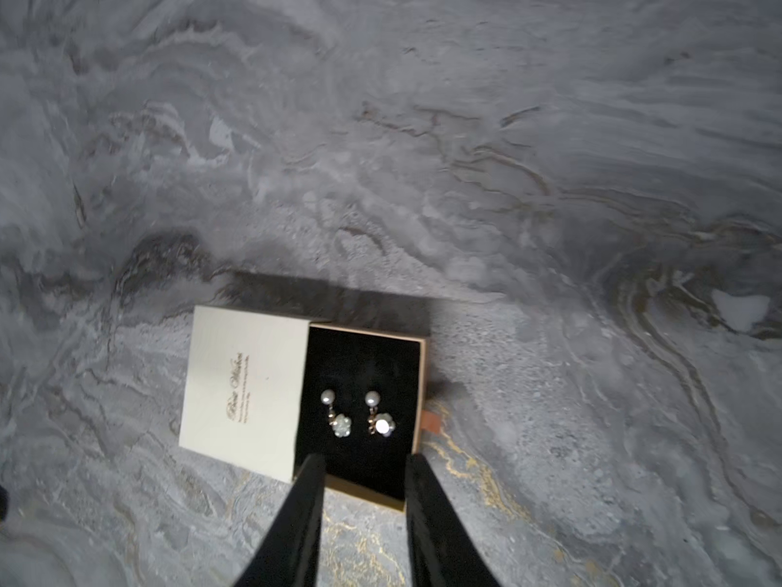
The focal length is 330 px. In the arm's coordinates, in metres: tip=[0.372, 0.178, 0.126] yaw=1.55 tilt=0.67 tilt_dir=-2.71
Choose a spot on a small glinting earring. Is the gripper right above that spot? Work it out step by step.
Small glinting earring: at (341, 422)
Where the gripper would land: (427, 404)
Error right in the picture ≈ -0.050 m
Error up in the picture ≈ -0.012 m
Picture right, in the arm's axes = (cos(yaw), sin(yaw)) = (cos(1.55), sin(1.55)) = (0.021, 1.000)
Picture up, in the arm's axes = (-sin(yaw), cos(yaw)) = (-1.000, 0.021)
Move = error right × picture right + error up × picture up = -0.050 × (0.021, 1.000) + (-0.012) × (-1.000, 0.021) = (0.011, -0.050) m
Target = tip + move = (0.372, 0.178) + (0.011, -0.050) = (0.383, 0.128) m
Distance to move = √(0.011² + (-0.050)²) = 0.051 m
Lined up (within 0.02 m)? 0.051 ≥ 0.02, so no
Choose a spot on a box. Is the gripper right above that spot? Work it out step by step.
Box: at (266, 361)
Where the gripper would land: (427, 404)
Error right in the picture ≈ -0.096 m
Error up in the picture ≈ 0.021 m
Picture right, in the arm's axes = (cos(yaw), sin(yaw)) = (cos(1.55), sin(1.55)) = (0.021, 1.000)
Picture up, in the arm's axes = (-sin(yaw), cos(yaw)) = (-1.000, 0.021)
Move = error right × picture right + error up × picture up = -0.096 × (0.021, 1.000) + 0.021 × (-1.000, 0.021) = (-0.023, -0.096) m
Target = tip + move = (0.372, 0.178) + (-0.023, -0.096) = (0.349, 0.082) m
Distance to move = √((-0.023)² + (-0.096)²) = 0.099 m
Lined up (within 0.02 m)? 0.099 ≥ 0.02, so no
